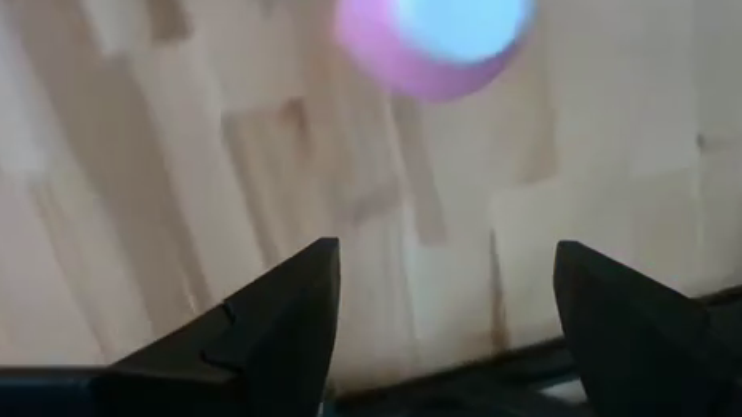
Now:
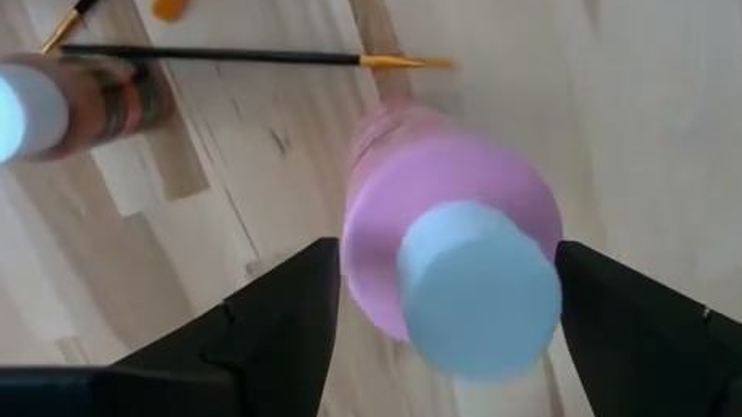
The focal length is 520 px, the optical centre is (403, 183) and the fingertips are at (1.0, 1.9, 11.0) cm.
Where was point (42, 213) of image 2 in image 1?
[22, 42]
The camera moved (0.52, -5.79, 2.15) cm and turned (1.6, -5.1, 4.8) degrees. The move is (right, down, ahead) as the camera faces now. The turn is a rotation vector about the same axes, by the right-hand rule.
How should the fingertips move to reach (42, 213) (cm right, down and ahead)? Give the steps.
In image 1: (22, 42)
Lens distortion: small
Corrected for the turn = (22, 42) rotated by (-1.6, 5.1, -4.8) degrees = (82, 94)
Shift in y = 94 - 213 = -119 px
Pixels from centre = 94 - 183 = -89 px
Depth = (focal length * move down - pixels from centre * move ahead) / shift = (520 * (-5.79) - (-89) * 2.15) / (-119) = (-3010.8 - (-191.35)) / (-119) = -2819.45 / (-119) = 23.7 cm
Right of the camera: about -16.7 cm
Down from the camera: about 1.4 cm
From the fingertips = (right, down, depth) - fingertips = (-16.7, 1.4, 23.7) - (1.0, 1.9, 11.0) = (-17.7, -0.5, 12.7) cm
If I closed now, would that point be between the fingertips? no
